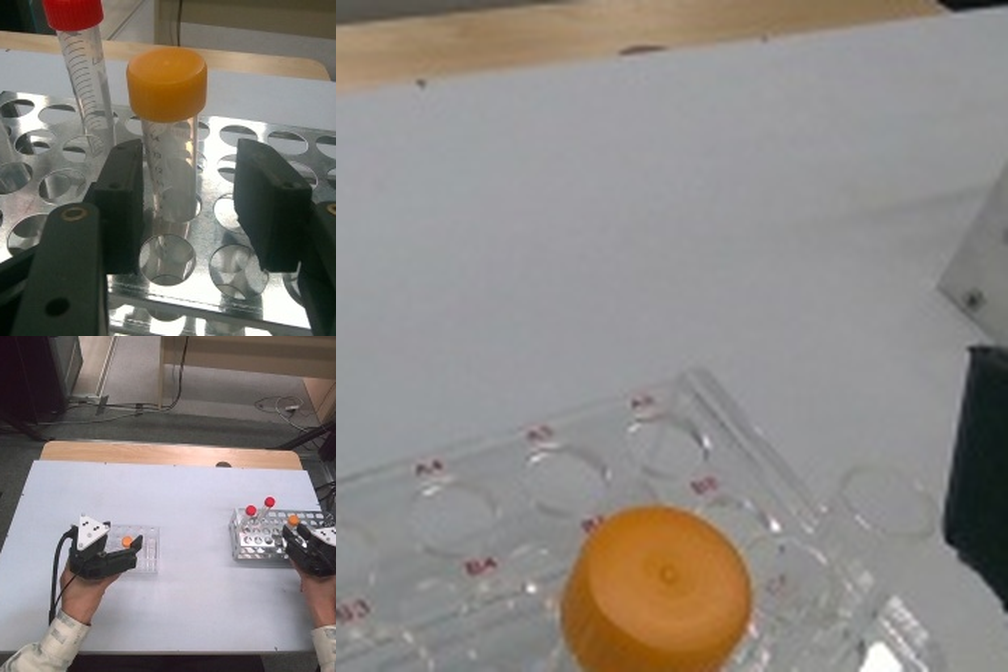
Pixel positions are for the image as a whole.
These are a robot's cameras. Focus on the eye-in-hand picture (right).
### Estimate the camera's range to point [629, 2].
56.4cm.

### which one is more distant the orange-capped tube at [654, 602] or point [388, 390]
Point [388, 390].

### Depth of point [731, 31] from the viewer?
55.9cm.

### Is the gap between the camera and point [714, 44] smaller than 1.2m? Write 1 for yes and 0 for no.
1

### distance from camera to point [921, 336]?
35.2cm.

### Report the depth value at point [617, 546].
10.5cm.

